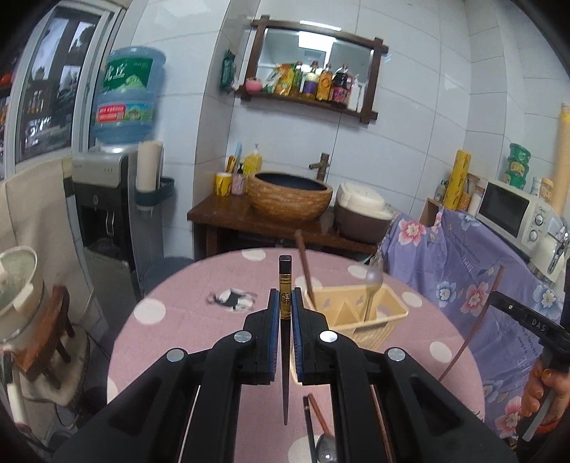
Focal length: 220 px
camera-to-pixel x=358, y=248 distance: 86.1 cm
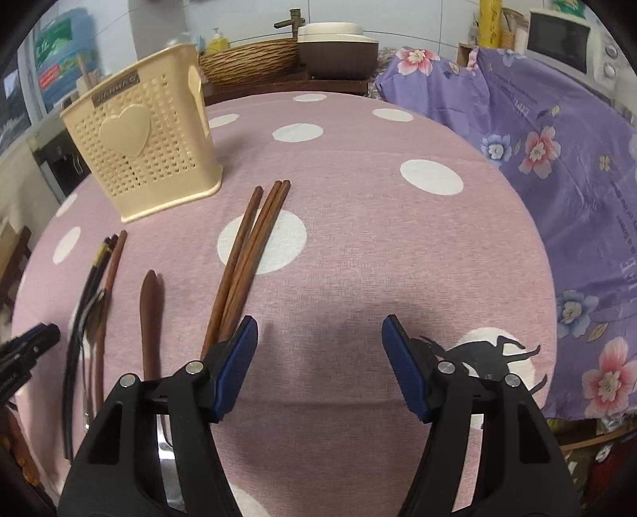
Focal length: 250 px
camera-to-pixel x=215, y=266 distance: 17.4 cm
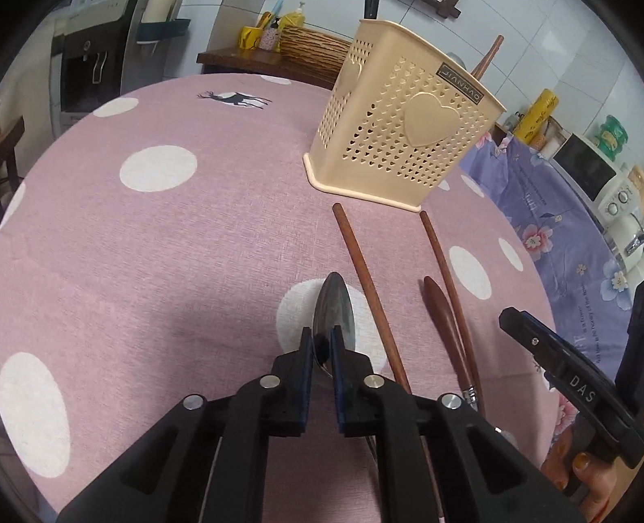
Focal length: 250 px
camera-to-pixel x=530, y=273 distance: 34.6 cm
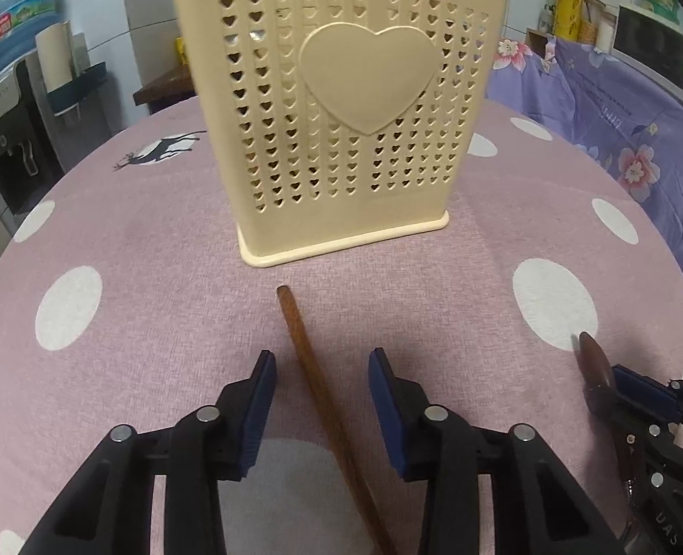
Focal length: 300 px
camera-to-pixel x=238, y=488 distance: 9.4 cm
